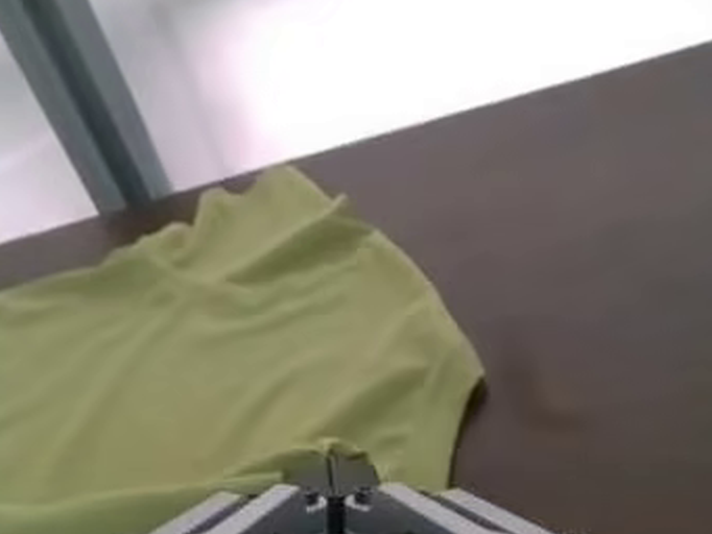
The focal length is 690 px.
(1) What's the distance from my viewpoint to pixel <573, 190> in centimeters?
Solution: 48.9 cm
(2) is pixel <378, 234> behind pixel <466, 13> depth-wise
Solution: no
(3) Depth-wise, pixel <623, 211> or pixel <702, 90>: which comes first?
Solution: pixel <623, 211>
